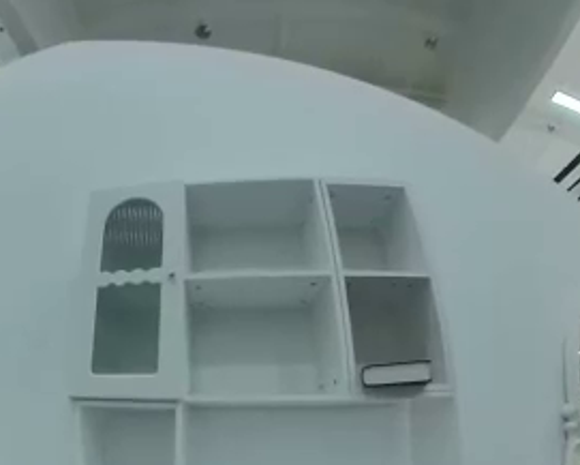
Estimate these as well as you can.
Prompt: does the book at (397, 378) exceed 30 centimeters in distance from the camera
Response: yes

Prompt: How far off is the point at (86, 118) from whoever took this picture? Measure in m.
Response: 1.455

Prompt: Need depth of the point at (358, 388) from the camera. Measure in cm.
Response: 74.0

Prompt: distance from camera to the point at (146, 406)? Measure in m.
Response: 0.618

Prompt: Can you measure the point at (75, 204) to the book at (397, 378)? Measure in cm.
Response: 127.1

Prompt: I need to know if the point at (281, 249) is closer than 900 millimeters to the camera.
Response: no

